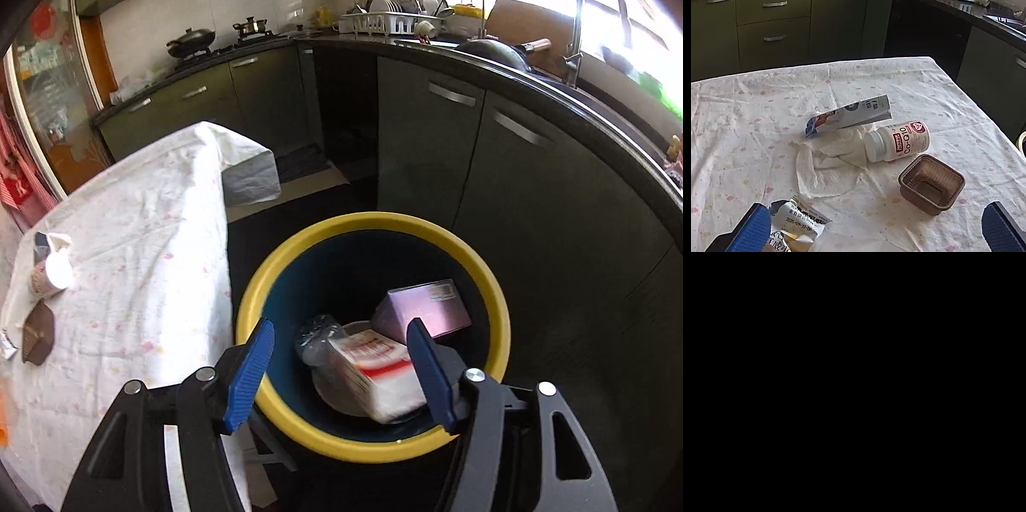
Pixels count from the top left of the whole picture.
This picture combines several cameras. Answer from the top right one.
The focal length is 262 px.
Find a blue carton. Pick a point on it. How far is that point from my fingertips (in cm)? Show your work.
Where the fingertips would meet: pixel (872, 203), depth: about 13.1 cm
Blue carton: pixel (850, 121), depth: about 36.2 cm
Forward = object depth - fingertip depth = 36.2 - 13.1 = 23.1 cm
Right of the fingertips: about -3.1 cm
Down from the fingertips: about -5.5 cm
Distance = sqrt(forward^2 + right^2 + down^2) = sqrt(23.1^2 + (-3.1)^2 + (-5.5)^2) = 23.9 cm
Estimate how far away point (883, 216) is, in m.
0.29
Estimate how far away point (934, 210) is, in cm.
28.7
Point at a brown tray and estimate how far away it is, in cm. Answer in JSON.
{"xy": [933, 189], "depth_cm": 32.9}
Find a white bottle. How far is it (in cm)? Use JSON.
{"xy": [897, 140], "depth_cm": 33.2}
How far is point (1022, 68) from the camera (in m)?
0.84
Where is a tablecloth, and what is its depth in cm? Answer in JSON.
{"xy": [715, 144], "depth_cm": 33.0}
